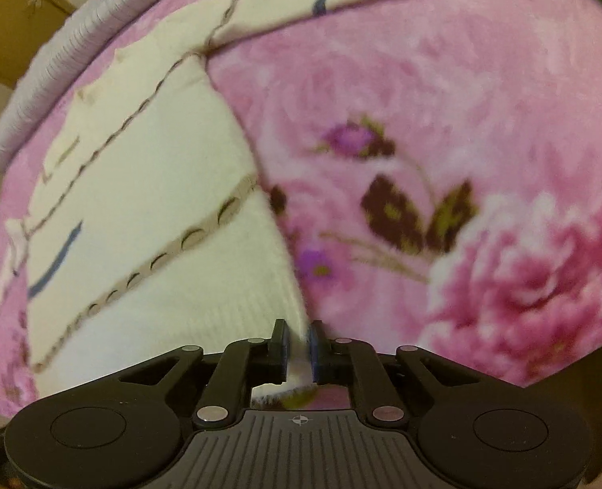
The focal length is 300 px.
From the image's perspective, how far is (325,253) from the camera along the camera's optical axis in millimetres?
178

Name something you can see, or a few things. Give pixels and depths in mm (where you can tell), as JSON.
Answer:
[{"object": "grey-lilac quilted cover", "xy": [60, 58]}, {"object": "blanket", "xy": [441, 178], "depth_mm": 163}]

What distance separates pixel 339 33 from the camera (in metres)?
0.232

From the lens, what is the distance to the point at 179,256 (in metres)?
0.210

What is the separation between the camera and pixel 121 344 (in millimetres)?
215

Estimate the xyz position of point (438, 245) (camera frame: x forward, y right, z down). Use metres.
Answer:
(0.154, 0.076, 0.000)

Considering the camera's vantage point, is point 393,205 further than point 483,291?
Yes

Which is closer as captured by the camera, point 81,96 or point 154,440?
point 154,440

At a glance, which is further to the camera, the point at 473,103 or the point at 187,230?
the point at 187,230

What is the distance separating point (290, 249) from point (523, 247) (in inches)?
5.55

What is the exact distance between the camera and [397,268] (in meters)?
0.160

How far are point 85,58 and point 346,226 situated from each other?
849 millimetres

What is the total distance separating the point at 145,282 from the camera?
21.9 centimetres

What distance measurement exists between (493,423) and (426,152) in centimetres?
16.2

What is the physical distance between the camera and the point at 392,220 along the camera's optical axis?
16.8 centimetres

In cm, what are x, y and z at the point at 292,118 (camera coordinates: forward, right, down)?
(21.8, -0.7, -9.8)

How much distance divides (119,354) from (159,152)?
0.189 metres

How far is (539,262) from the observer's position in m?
0.128
